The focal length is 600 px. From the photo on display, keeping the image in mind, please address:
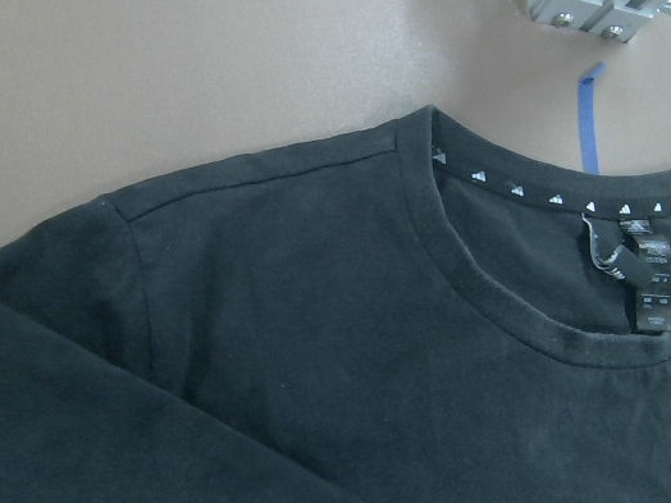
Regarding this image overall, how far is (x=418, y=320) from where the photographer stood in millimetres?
247

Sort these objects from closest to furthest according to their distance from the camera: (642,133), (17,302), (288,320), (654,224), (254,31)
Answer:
1. (17,302)
2. (288,320)
3. (254,31)
4. (654,224)
5. (642,133)

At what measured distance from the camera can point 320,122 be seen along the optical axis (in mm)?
267

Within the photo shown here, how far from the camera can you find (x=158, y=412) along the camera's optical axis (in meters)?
0.209

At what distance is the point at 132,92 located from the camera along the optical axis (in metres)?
0.245

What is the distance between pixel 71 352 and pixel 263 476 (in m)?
0.080

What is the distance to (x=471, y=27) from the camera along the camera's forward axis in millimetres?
307

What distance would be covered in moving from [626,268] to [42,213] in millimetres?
250

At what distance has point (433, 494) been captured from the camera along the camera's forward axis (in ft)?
0.750

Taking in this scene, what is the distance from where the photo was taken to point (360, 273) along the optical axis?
24.7 cm

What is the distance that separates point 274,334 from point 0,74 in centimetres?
14.5

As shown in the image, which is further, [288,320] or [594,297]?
[594,297]

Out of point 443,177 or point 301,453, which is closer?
point 301,453

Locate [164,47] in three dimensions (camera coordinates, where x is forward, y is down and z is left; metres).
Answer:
(0.254, -0.086, 0.072)

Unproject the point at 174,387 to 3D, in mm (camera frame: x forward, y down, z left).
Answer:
(215, 49, 58)

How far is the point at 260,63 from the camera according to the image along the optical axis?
0.266 meters

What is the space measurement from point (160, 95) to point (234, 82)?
1.26 inches

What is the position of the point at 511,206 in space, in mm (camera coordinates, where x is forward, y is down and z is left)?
(281, -21, -84)

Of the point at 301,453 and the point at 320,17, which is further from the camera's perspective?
the point at 320,17

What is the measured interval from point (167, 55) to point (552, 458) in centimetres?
23.5

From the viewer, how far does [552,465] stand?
0.807 ft

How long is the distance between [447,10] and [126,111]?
0.555 ft

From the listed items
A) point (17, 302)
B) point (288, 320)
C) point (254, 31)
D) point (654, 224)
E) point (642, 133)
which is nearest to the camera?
point (17, 302)
